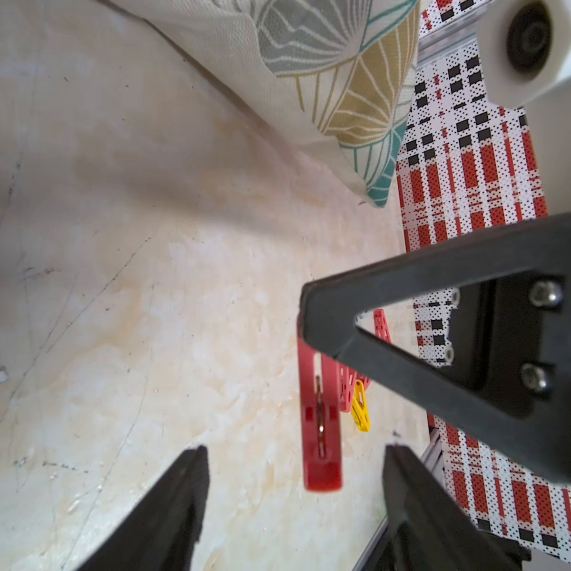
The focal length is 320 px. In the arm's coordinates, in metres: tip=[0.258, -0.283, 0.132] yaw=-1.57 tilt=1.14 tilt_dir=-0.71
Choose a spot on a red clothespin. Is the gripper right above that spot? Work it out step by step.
Red clothespin: at (323, 445)
Spot straight below the gripper: (99, 432)
Offset right in the picture ≈ 0.018 m
Offset up in the picture ≈ 0.002 m
Picture right, in the arm's axes = (cos(yaw), sin(yaw)) = (cos(-1.57), sin(-1.57)) = (0.001, -1.000)
Picture up, in the arm's axes = (-sin(yaw), cos(yaw)) = (1.000, 0.001)
Move = offset right * picture right + offset up * picture up = 0.018 * (0.001, -1.000) + 0.002 * (1.000, 0.001) = (0.002, -0.018) m
Goal = tip + move = (0.258, -0.283) + (0.002, -0.018) = (0.260, -0.301) m
Distance to move = sqrt(0.002^2 + (-0.018)^2) = 0.018 m
Lined up (within 0.02 m)? 0.018 < 0.02, so yes
